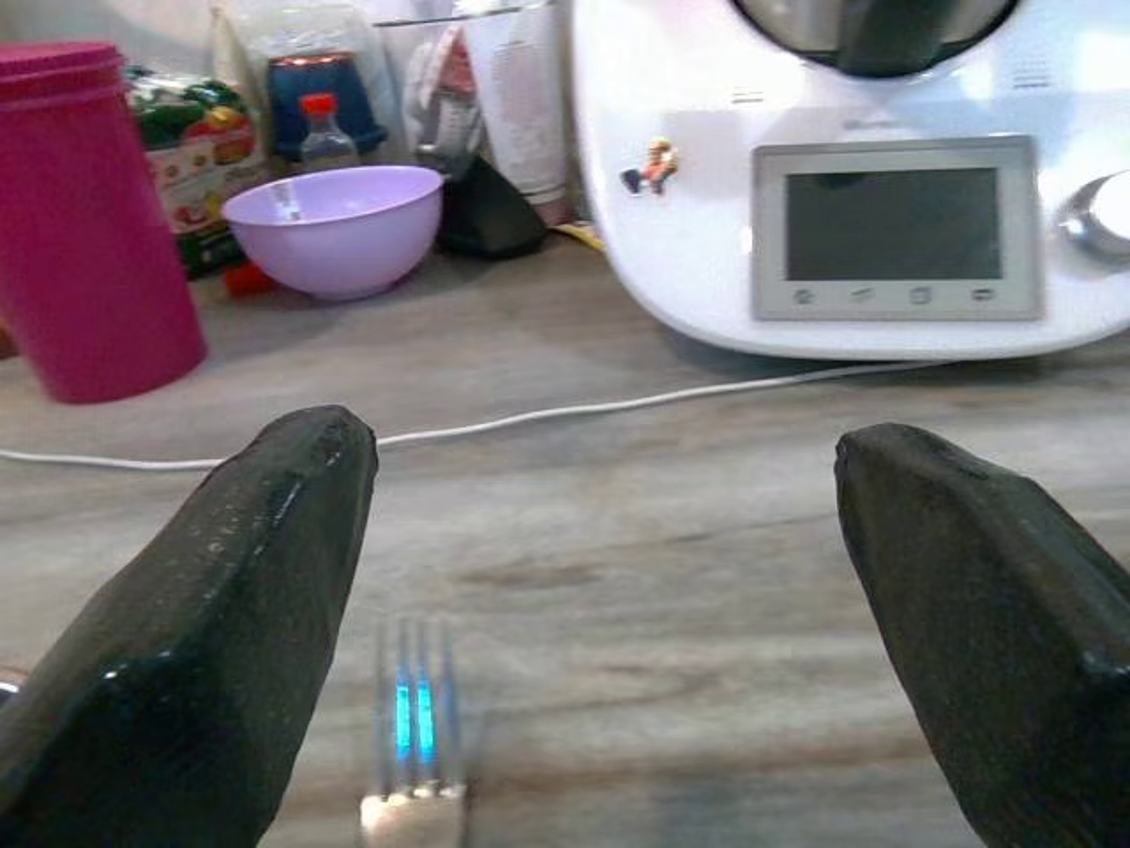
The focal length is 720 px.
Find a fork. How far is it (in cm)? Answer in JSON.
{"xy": [414, 808], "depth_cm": 17.0}
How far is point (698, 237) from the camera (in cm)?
33.2
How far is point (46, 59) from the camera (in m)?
0.30
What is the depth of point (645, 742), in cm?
18.2
